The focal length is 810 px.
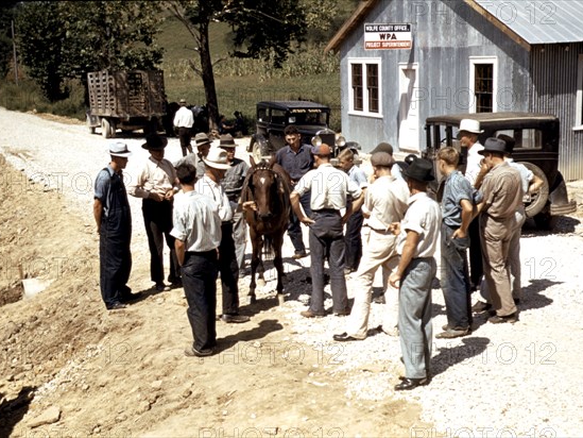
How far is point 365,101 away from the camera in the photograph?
23.7 metres

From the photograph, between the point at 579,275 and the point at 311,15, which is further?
the point at 311,15

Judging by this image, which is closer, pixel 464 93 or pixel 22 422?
pixel 22 422

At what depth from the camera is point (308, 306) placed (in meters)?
10.2

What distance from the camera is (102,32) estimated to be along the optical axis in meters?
33.4

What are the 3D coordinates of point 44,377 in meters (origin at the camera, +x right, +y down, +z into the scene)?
(-3.08, 1.98, 10.10)

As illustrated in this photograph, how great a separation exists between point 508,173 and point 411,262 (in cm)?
215

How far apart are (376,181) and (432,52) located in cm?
1280

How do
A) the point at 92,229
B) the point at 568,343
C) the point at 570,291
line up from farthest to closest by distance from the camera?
the point at 92,229
the point at 570,291
the point at 568,343

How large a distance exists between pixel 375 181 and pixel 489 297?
6.91ft

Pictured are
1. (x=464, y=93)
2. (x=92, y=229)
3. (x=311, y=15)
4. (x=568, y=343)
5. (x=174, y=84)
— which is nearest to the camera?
(x=568, y=343)

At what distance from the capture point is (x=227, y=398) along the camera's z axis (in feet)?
25.2

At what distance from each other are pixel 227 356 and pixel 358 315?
1.47 metres

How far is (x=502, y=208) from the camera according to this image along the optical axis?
883 centimetres

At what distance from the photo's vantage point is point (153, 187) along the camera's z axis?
10494mm

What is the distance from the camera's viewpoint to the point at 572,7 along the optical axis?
18.9 meters

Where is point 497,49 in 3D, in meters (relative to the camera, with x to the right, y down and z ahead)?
(4.65, -3.82, 18.16)

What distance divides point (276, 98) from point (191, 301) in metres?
32.6

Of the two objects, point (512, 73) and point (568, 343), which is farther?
point (512, 73)

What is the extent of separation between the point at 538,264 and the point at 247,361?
17.7 ft

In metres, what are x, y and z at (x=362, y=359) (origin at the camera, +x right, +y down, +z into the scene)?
(0.72, 1.42, 8.16)

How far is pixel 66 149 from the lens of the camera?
26.9m

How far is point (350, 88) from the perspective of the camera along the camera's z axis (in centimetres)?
2454
